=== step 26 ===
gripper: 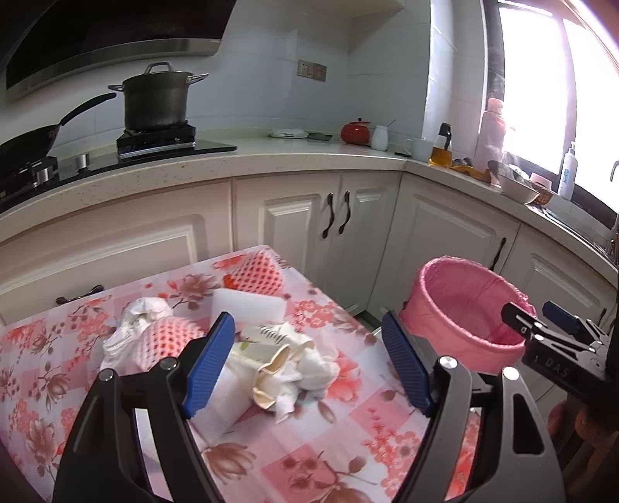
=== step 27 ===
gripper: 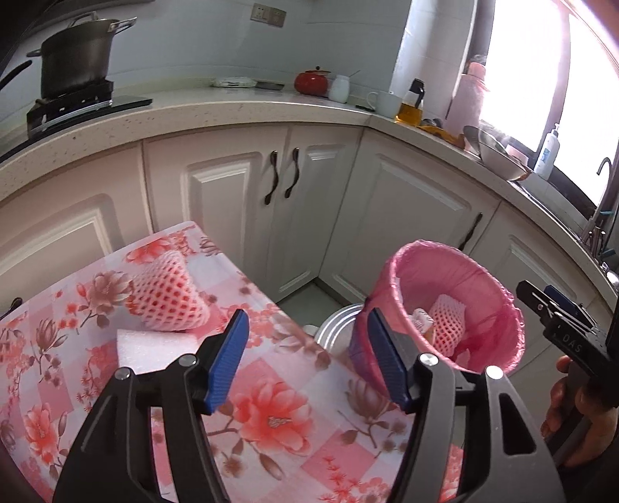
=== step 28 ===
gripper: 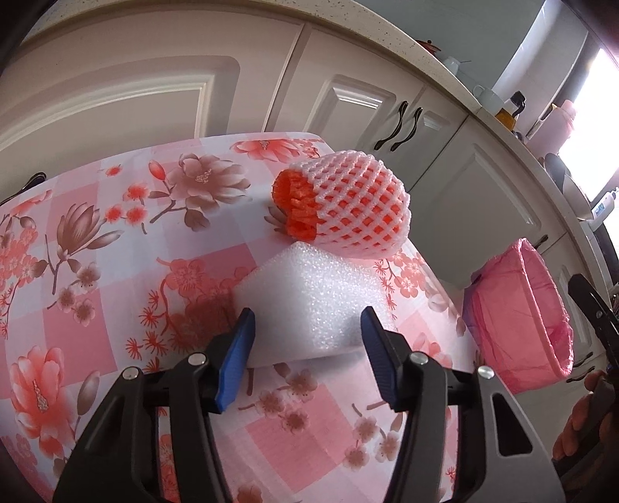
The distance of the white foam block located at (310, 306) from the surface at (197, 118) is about 246 mm.
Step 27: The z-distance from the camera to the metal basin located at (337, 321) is 459 mm.
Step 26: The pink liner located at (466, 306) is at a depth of 415 mm.
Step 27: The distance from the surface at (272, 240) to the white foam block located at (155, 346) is 499 mm.
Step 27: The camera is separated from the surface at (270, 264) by 707 mm.
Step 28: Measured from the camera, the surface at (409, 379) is 70 mm away.
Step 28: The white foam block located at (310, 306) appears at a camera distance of 111 mm.
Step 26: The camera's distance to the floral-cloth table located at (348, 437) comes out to 193 mm.
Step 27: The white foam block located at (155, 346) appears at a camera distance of 161 mm.
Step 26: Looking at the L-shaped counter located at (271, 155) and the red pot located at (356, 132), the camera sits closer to the L-shaped counter.
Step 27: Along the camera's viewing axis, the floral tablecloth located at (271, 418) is 184 mm out.
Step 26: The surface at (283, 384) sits 201 mm from the camera.
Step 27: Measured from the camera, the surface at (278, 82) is 885 mm away.
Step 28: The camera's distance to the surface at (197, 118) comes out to 219 mm.
